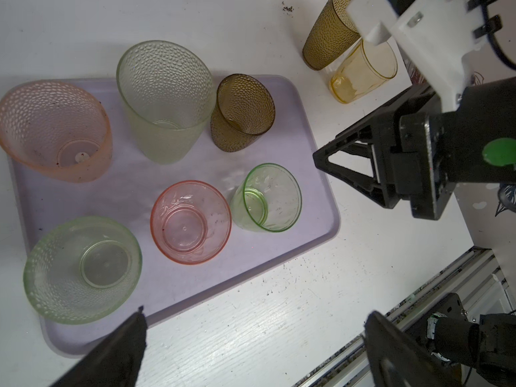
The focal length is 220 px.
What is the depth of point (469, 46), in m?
0.141
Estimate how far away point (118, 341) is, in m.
0.076
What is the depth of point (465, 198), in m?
0.579
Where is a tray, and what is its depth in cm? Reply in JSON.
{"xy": [175, 286], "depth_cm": 26.1}
